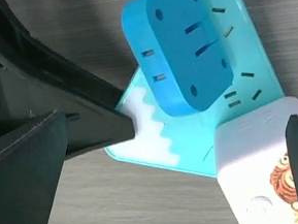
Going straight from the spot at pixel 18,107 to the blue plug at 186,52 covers 9.8 cm.
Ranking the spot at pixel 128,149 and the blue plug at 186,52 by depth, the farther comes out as the spot at pixel 128,149.
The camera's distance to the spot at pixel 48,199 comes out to 13.6 cm.
